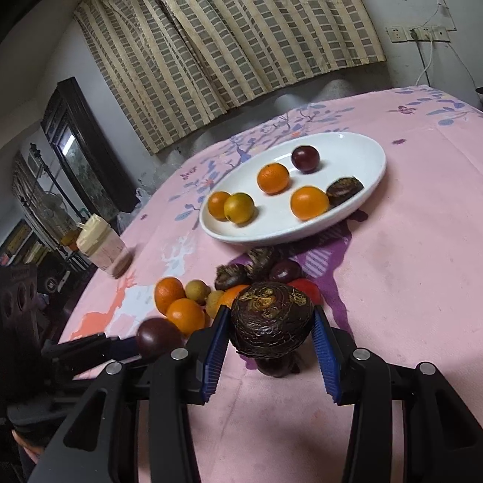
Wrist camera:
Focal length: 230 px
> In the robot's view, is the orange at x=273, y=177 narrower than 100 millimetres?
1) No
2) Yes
2
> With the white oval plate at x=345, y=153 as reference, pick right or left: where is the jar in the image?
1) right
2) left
2
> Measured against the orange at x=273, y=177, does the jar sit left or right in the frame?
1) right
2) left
2
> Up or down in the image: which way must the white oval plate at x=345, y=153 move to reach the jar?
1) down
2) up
1
